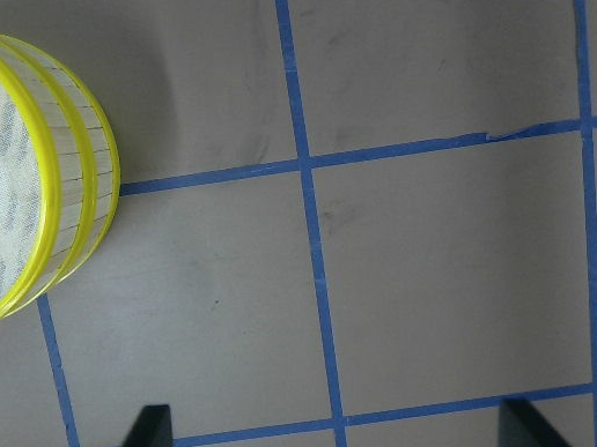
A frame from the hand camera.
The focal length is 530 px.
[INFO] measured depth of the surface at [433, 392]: 486mm.
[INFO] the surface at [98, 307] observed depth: 468mm.
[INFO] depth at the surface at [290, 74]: 432mm.
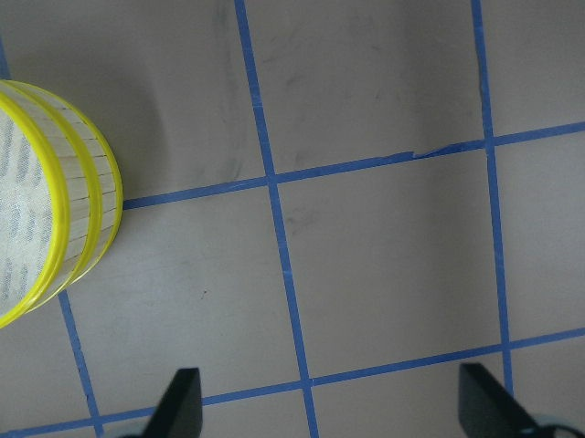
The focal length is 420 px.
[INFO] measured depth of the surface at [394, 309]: 476mm.
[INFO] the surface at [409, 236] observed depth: 463mm.
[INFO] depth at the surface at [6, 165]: 342mm.
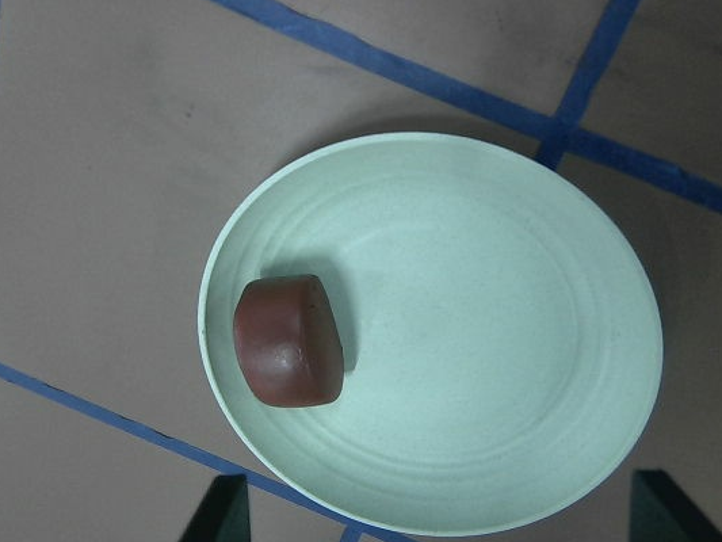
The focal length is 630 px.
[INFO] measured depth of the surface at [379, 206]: 269mm.
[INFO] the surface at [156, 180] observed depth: 289mm.
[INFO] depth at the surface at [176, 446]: 355mm.
